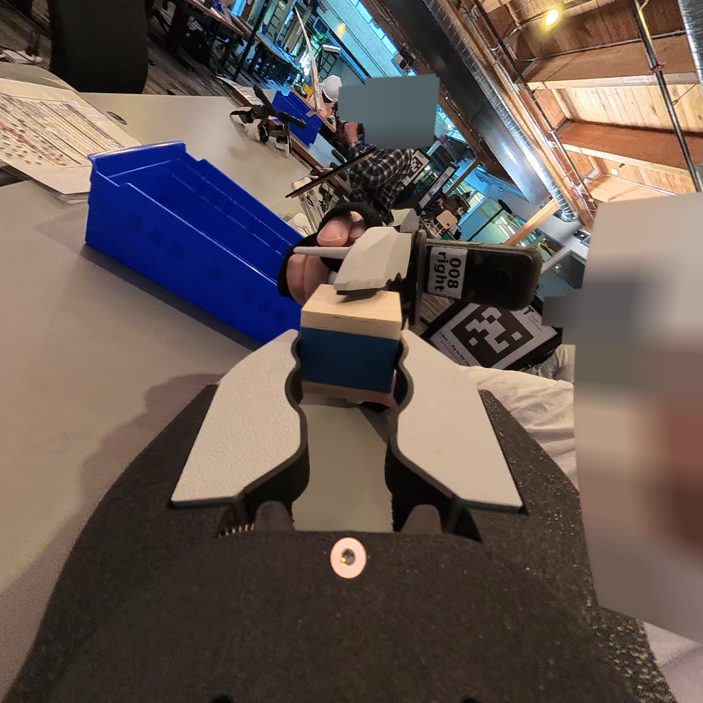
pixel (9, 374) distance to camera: 22.3 centimeters
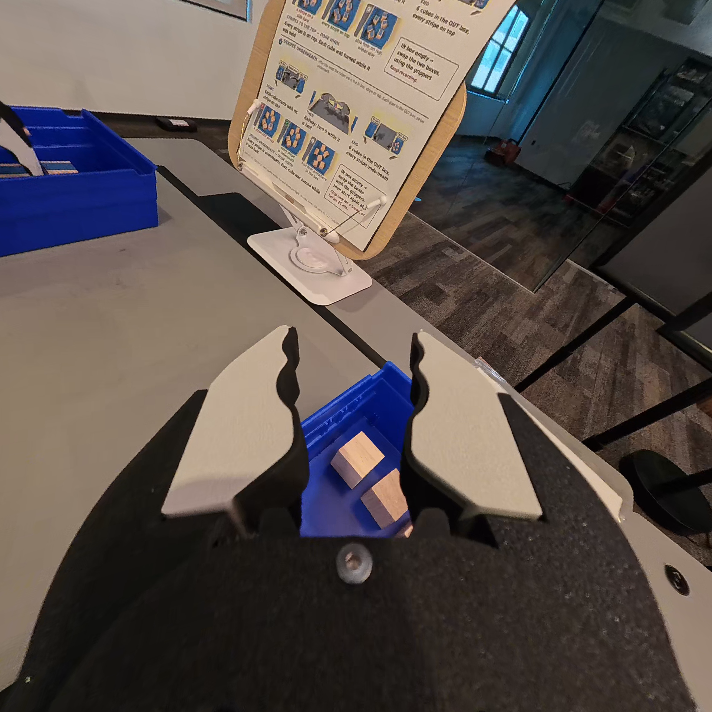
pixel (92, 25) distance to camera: 195.4 centimeters
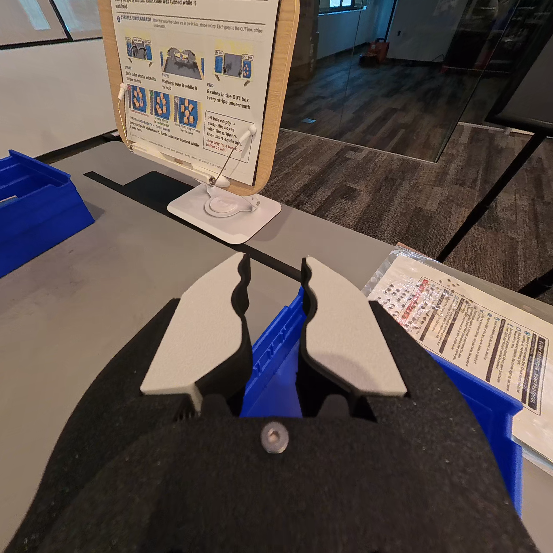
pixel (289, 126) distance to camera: 284.9 centimeters
